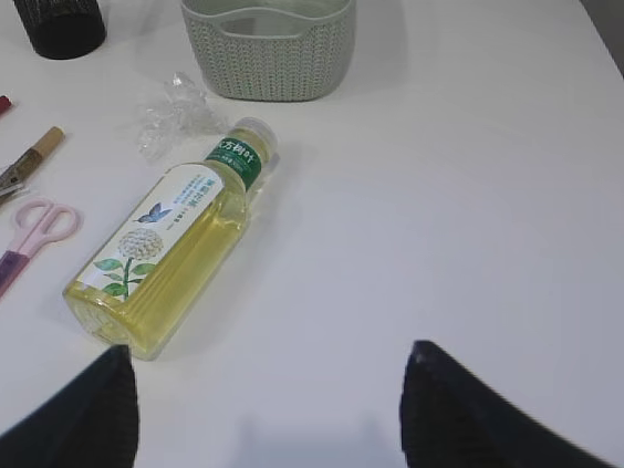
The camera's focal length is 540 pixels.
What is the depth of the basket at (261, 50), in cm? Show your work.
Real size ≈ 14.2 cm
Edge pixels: (194, 50), (352, 50)
Size in the image = 352 − 194 = 158 px
Distance = focal length × real size ÷ size in the image = 540 × 14.2 ÷ 158 = 48.5 cm
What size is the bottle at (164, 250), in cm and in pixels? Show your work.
Real size ≈ 20.5 cm
Edge pixels: (99, 336), (263, 122)
Size in the image = √((263 − 99)² + (336 − 122)²) = 270 px
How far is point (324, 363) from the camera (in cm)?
35.6
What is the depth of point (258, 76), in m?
0.490
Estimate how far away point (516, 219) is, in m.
0.420
